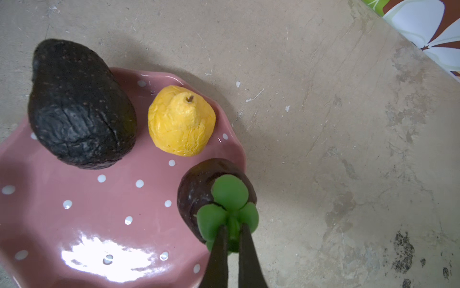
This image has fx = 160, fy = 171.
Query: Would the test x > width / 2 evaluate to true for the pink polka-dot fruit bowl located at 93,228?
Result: No.
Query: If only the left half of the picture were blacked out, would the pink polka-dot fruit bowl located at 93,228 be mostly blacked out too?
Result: Yes.
